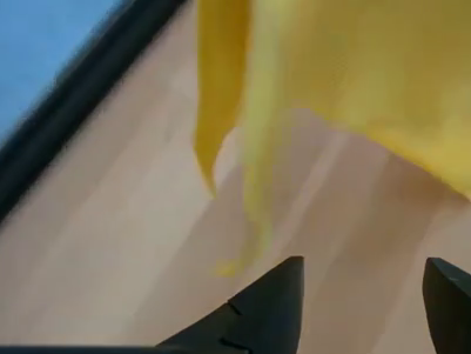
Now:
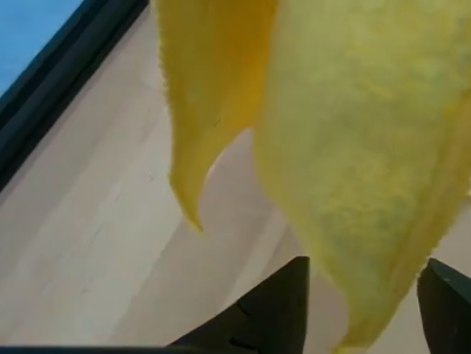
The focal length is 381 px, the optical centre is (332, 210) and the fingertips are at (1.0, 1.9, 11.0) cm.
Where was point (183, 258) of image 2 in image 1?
[198, 254]
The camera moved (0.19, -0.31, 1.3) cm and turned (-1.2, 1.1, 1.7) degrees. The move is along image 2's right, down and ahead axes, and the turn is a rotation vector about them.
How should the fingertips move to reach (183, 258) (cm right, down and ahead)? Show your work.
Same point in image 1: (198, 254)
Lens distortion: small, but the shift is too small to rely on once the turn is undone
Depth by eye ≈ 23.1 cm
Right of the camera = (x − centre x) × depth / focal length = (183 − 332) × 23.1 / 381 = -9.0 cm
Down from the camera = (y − centre y) × depth / focal length = (258 − 210) × 23.1 / 381 = 2.9 cm
Offset = (right, down, depth) − fingertips = (-9.0, 2.9, 23.1) − (1.0, 1.9, 11.0) = (-10.0, 1.0, 12.1) cm
Is that point where the fingertips would close? no
